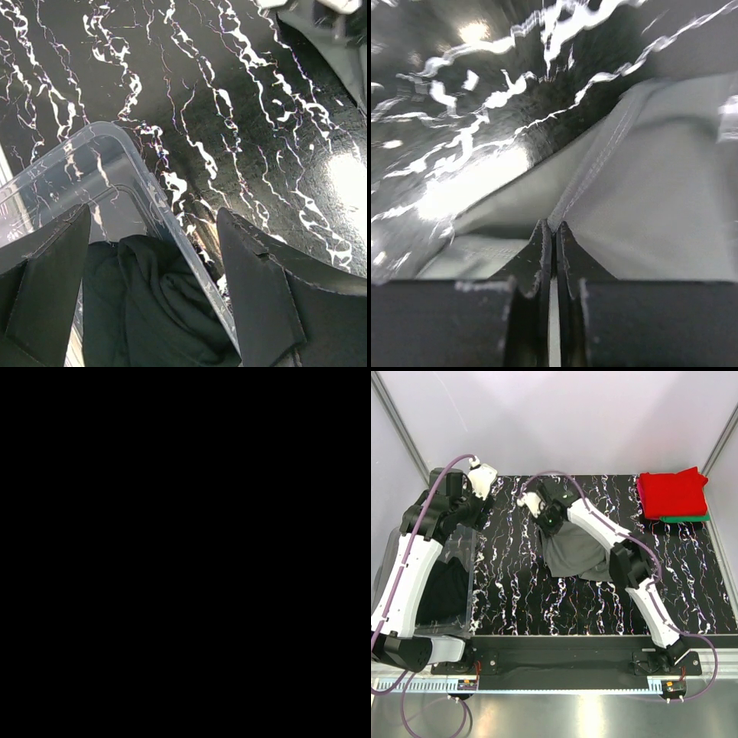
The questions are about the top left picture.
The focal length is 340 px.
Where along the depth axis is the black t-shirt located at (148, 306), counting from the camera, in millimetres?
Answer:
around 382 mm
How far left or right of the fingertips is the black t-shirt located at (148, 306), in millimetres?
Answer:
9 mm to the left
